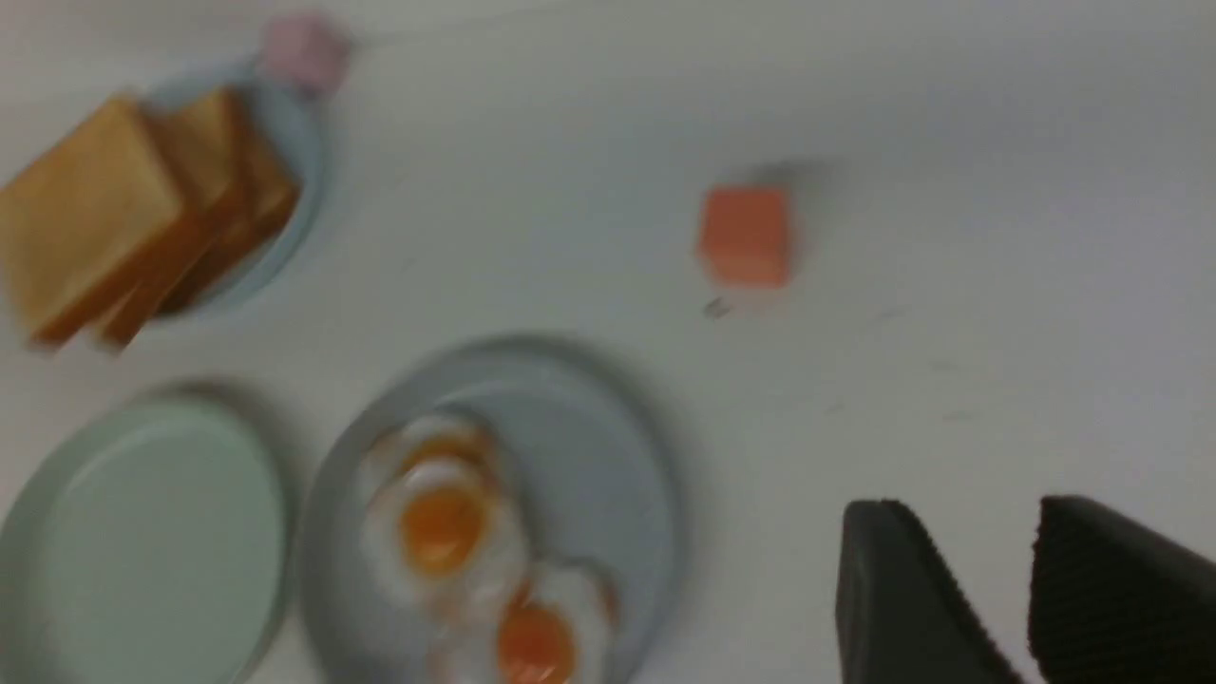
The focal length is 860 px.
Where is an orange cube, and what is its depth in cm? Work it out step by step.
Pixel: (745, 219)
Endpoints: (742, 285), (746, 187)
Size in the image = √((746 − 742)² + (285 − 187)²) = 98 px
True size ≈ 4.5 cm
Depth = focal length × true size / size in the image = 860 × 4.5 / 98 = 39.5 cm
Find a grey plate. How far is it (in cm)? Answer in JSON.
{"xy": [584, 445], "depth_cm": 40.7}
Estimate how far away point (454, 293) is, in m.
0.47
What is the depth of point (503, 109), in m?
0.50
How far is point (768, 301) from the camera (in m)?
0.41
